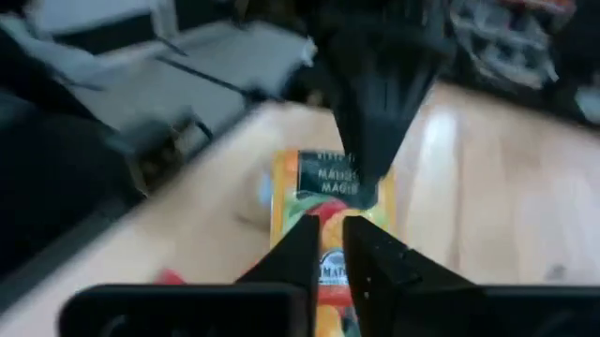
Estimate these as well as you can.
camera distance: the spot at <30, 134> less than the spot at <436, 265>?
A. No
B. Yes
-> A. No
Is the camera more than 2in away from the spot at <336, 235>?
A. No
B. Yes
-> B. Yes
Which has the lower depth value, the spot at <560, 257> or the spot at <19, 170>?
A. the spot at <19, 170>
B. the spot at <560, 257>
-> B. the spot at <560, 257>
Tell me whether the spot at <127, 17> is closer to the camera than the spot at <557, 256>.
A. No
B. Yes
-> A. No
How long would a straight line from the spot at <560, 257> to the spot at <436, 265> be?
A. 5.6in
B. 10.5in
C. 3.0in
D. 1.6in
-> B. 10.5in
